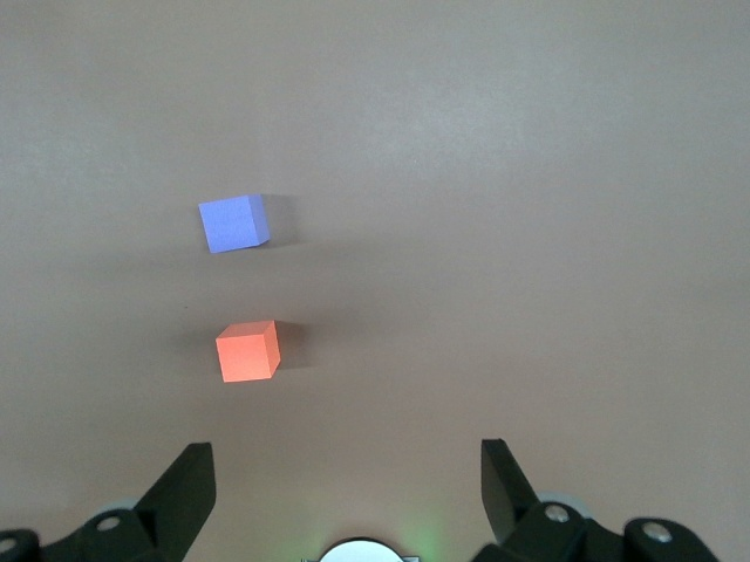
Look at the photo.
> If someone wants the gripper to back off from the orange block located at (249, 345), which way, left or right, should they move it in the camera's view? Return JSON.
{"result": "right"}
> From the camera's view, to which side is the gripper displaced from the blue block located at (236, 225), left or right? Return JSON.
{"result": "right"}
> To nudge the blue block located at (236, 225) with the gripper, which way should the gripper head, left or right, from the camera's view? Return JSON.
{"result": "left"}
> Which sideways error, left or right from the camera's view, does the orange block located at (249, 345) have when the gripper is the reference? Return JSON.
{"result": "left"}
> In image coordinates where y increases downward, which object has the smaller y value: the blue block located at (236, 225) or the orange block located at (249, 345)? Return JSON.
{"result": "the blue block"}
